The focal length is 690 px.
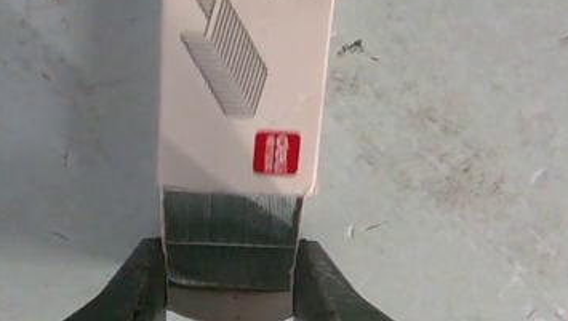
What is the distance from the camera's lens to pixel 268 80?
0.12m

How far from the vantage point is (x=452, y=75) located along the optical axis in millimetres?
143

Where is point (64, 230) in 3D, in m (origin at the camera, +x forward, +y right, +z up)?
(0.147, -0.048, -0.015)

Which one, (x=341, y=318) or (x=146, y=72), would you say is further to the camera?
(x=146, y=72)

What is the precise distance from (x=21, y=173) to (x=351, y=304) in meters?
0.08

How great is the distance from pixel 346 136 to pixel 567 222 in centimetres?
5.4

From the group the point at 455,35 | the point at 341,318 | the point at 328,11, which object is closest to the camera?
the point at 341,318

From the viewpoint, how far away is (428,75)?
14.3 centimetres

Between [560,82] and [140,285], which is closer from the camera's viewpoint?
[140,285]

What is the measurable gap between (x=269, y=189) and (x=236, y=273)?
0.063 feet

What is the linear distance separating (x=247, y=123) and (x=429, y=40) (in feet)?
0.14

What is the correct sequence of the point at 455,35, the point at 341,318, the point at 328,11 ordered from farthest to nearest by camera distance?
the point at 455,35 → the point at 328,11 → the point at 341,318

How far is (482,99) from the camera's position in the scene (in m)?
0.14

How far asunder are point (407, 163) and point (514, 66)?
2.9cm

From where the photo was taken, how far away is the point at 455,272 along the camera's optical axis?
0.16 metres

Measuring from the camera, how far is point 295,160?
4.99 inches

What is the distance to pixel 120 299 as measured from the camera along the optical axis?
10.3 centimetres

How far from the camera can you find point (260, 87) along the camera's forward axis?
0.399 ft

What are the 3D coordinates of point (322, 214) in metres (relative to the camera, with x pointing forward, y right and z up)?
(0.151, 0.008, -0.012)

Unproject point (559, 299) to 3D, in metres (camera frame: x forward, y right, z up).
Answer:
(0.162, 0.064, -0.032)

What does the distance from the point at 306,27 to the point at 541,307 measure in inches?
3.58

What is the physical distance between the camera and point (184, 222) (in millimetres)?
130

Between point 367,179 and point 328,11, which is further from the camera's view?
point 367,179
